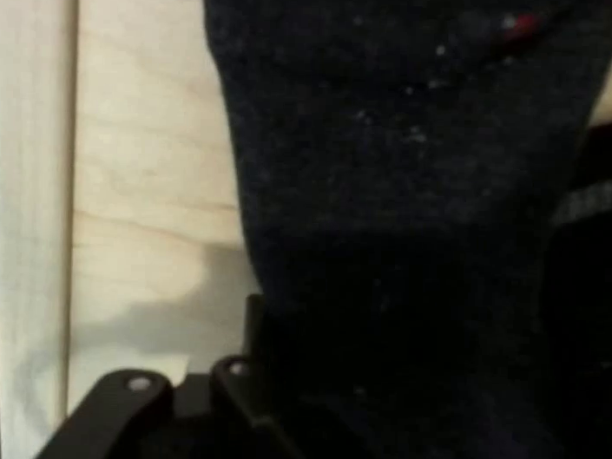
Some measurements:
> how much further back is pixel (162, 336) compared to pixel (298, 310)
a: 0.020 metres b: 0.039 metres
b
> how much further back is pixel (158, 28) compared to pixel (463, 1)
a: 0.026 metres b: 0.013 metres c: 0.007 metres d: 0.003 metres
a
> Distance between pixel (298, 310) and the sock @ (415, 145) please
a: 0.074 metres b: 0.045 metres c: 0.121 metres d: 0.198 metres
b
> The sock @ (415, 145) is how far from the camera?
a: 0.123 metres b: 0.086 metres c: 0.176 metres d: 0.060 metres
a
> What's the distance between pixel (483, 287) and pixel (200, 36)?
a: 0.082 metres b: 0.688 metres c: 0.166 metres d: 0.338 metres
a
